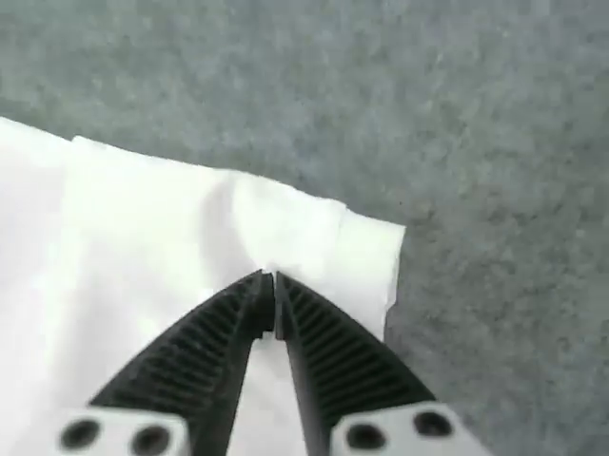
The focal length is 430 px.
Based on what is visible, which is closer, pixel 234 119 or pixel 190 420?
pixel 190 420

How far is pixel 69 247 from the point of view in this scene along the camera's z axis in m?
0.14

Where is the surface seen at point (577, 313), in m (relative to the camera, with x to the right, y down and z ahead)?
(0.096, 0.031, 0.149)

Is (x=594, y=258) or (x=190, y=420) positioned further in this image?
(x=594, y=258)

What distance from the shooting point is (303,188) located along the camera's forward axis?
14.1 centimetres

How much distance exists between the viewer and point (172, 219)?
0.14 m

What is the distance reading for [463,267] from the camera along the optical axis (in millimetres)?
146

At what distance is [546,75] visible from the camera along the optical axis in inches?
5.36

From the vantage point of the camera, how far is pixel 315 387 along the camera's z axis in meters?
0.09

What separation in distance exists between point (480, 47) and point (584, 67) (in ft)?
0.11

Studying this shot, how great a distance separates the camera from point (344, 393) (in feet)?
0.28

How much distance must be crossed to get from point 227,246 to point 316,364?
58 millimetres

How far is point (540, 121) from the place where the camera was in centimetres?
13.8

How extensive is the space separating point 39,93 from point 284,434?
0.454 feet

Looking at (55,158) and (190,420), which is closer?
(190,420)

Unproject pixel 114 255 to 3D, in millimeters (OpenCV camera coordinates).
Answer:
(-60, 11, 141)

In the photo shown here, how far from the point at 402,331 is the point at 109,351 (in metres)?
0.10

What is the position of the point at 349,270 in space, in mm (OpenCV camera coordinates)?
(16, 15, 139)

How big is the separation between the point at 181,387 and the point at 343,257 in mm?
69

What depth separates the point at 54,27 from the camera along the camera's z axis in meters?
0.13

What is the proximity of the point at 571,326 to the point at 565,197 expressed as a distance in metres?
0.04
